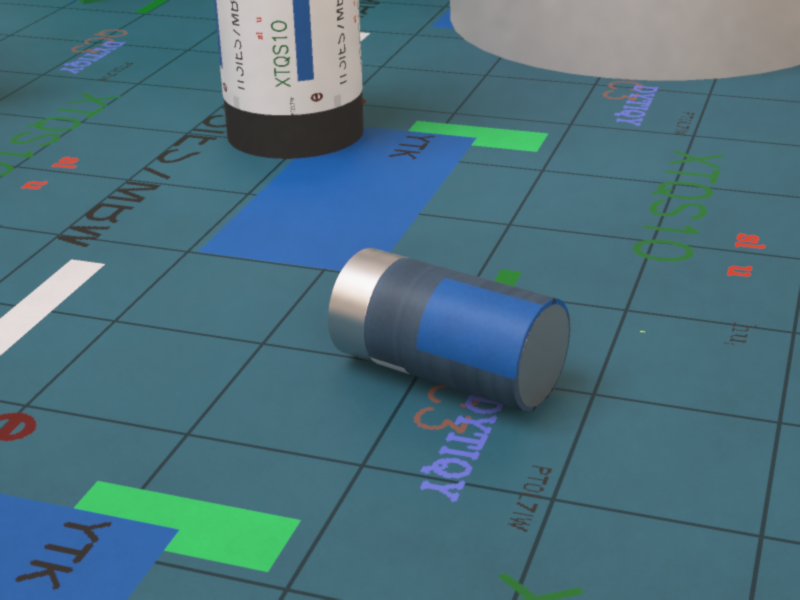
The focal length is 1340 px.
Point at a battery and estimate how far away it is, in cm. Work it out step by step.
Position in the image: (450, 327)
Edge pixels: (331, 294), (564, 361)
Span in pixels = sqrt((564 - 331)^2 + (361 - 294)^2) = 242 px
Physical span: about 5.5 cm
Depth = focal length * physical span / span in pixels = 1340 * 5.5 / 242 = 30.5 cm
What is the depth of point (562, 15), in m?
0.490
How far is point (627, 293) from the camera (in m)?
0.348
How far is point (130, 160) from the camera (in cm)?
43.6
